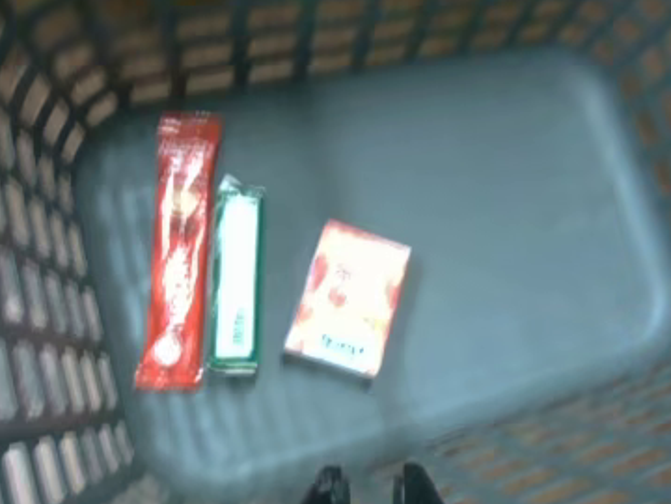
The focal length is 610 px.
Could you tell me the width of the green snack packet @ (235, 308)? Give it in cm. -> Approximately 2.4cm
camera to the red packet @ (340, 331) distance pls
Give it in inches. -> Approximately 12.3in
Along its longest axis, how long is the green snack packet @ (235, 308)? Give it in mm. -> Approximately 101mm
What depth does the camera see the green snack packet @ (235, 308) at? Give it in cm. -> Approximately 31.2cm
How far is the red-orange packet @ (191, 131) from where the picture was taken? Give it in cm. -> Approximately 32.4cm
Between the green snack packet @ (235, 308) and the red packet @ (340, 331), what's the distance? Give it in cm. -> Approximately 5.5cm
